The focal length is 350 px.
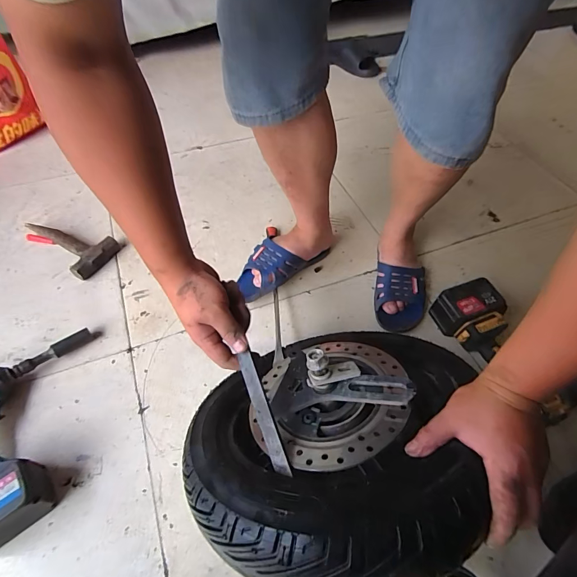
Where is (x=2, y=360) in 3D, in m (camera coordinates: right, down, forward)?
(-0.518, 0.130, 0.630)

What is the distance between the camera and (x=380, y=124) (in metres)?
1.292

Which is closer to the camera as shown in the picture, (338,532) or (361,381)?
(338,532)

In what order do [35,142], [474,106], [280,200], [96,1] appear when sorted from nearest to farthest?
1. [96,1]
2. [474,106]
3. [280,200]
4. [35,142]

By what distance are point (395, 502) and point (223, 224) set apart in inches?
27.29

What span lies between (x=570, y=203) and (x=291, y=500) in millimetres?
1000

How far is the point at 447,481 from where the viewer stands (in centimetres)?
30.6

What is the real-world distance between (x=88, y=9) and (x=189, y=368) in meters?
0.516

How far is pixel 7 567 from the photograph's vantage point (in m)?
0.459

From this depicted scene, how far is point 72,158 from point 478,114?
0.415 metres

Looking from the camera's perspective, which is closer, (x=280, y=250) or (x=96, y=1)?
(x=96, y=1)

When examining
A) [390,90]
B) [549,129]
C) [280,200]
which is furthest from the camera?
[549,129]

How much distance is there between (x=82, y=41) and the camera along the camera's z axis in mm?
284

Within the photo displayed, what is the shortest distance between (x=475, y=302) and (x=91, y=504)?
70.4cm

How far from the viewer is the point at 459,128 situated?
38.5cm

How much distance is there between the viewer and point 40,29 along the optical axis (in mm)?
274

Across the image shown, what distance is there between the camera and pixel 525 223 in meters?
0.884

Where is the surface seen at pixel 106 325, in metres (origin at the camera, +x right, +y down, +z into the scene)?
(-0.357, 0.072, 0.683)

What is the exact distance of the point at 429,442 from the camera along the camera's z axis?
336 mm

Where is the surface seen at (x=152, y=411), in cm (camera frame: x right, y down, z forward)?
(-22.9, 20.7, 58.7)

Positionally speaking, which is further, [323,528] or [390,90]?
[390,90]

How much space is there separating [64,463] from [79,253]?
418 millimetres

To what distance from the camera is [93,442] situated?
1.829 ft
